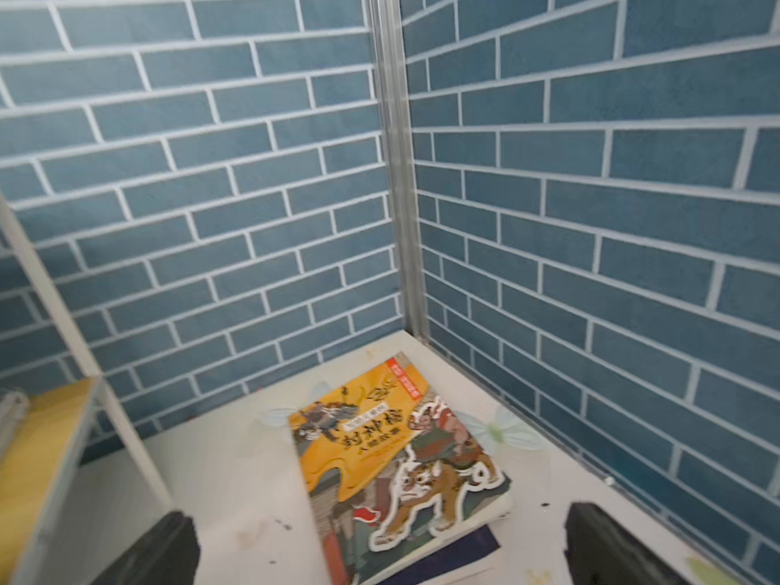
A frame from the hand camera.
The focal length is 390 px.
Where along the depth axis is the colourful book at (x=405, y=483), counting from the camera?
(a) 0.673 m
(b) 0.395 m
b
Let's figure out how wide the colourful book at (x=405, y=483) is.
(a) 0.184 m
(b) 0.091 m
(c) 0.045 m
a
